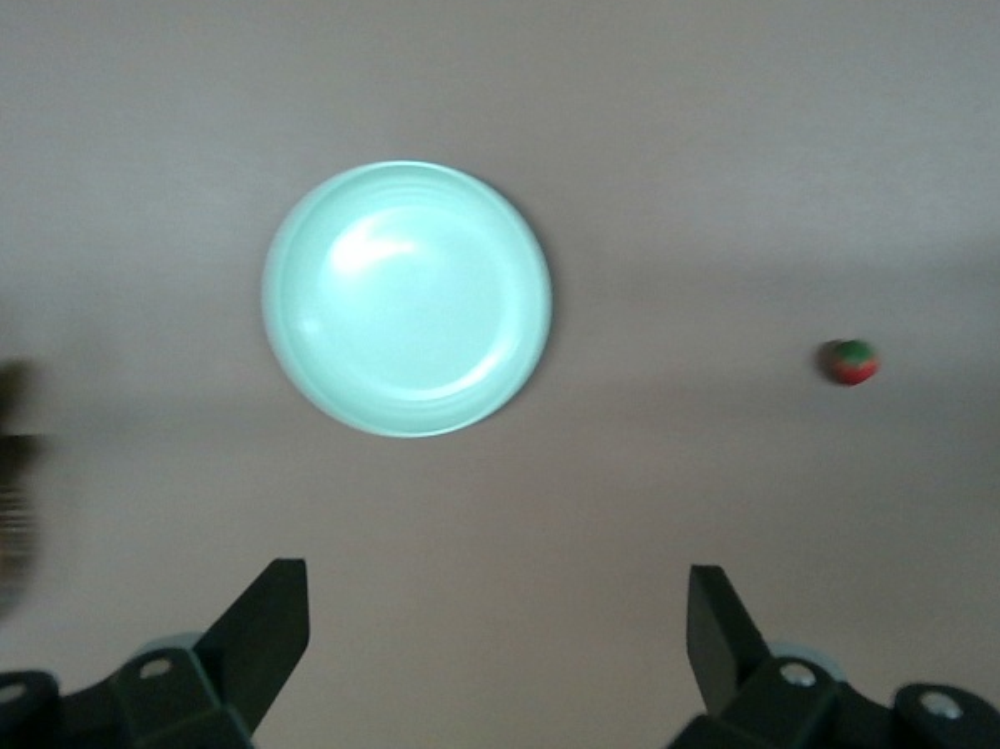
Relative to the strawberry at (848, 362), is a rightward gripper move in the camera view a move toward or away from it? toward
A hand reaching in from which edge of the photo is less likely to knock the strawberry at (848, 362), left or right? left
